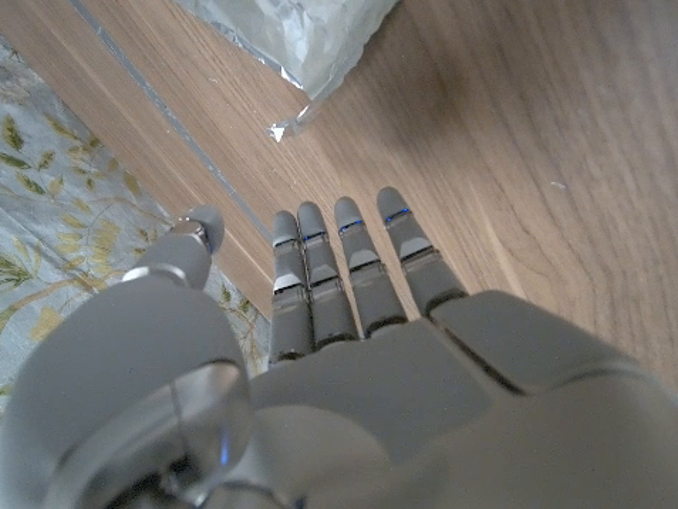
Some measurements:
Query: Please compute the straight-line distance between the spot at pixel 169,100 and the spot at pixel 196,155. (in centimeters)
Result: 6.0 cm
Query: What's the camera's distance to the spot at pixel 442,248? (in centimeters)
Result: 24.6 cm
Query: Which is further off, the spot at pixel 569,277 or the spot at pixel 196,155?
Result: the spot at pixel 196,155
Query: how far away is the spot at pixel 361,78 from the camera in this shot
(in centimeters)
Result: 18.7 cm
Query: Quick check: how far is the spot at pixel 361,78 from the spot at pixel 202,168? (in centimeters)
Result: 24.2 cm
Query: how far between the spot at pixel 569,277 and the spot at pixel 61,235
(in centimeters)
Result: 56.8 cm
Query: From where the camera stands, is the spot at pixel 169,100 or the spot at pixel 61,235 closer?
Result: the spot at pixel 169,100
